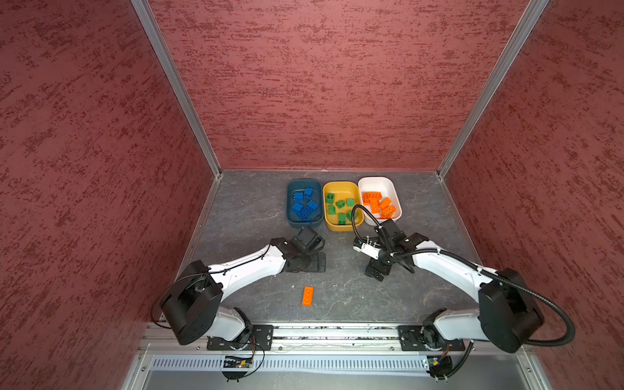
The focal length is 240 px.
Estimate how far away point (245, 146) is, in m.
1.162
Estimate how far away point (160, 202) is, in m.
0.840
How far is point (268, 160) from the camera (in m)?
1.228
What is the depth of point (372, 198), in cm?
107.5
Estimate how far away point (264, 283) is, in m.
0.878
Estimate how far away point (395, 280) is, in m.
0.885
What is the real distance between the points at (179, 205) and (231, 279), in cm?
63.4
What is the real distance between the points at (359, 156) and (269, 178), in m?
0.476
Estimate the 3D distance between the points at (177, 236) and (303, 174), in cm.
62.2
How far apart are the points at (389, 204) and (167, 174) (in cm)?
91.6
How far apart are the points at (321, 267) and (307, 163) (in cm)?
61.8
